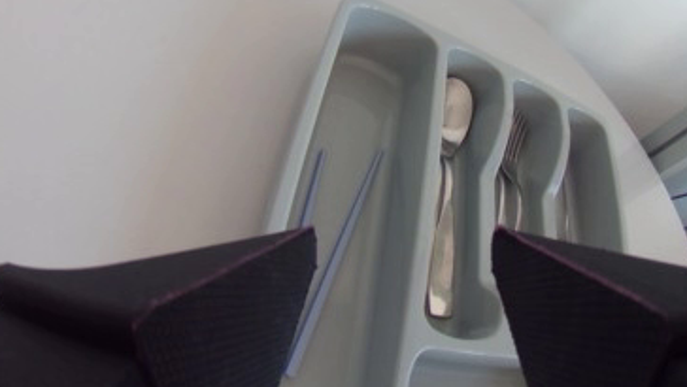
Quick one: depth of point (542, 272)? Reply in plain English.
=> Point (542, 272) appears at a camera distance of 83 millimetres.
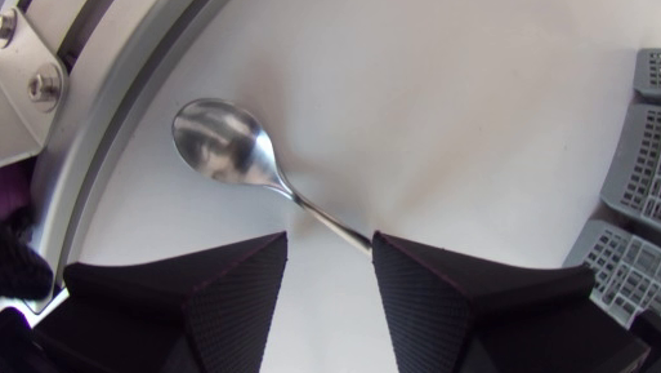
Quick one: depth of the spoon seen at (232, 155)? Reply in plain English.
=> The spoon seen at (232, 155) appears at a camera distance of 114 millimetres.
